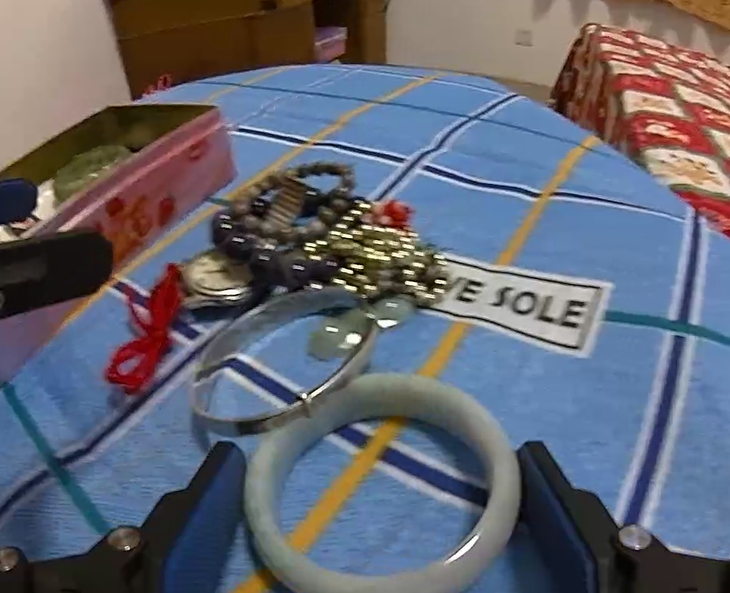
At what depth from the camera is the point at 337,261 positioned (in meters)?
0.180

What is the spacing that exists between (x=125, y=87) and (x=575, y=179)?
1.557 metres

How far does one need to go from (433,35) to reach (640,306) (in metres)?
2.224

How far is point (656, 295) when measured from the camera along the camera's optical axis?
0.142m

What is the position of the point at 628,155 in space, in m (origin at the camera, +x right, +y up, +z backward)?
(0.269, 0.151, -0.393)

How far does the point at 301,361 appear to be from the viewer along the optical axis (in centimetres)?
15.9

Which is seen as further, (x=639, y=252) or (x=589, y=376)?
(x=639, y=252)

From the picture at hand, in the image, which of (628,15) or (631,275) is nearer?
(631,275)

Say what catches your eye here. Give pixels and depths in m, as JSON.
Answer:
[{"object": "blue checked cloth", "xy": [609, 417], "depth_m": 0.119}]

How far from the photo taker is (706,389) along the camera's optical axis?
0.109 metres

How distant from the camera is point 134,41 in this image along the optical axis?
1155mm

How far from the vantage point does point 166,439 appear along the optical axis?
13.4 centimetres

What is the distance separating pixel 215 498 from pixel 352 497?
0.042 metres

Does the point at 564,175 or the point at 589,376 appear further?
the point at 564,175

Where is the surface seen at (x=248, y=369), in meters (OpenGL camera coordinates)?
(-0.042, -0.026, -0.158)

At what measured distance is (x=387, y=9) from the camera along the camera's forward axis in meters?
1.899

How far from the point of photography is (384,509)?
11.3 centimetres

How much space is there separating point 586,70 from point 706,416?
993 mm
